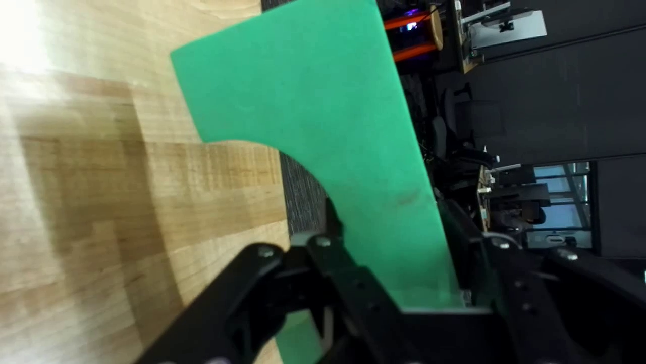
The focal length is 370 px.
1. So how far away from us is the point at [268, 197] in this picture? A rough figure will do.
0.25 meters
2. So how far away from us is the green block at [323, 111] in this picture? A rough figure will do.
0.14 meters
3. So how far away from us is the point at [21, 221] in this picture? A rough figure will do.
0.13 meters
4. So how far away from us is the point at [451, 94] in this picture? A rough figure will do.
4.61 meters
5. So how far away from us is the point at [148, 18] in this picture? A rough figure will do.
0.18 meters
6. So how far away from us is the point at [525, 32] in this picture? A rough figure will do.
3.76 meters
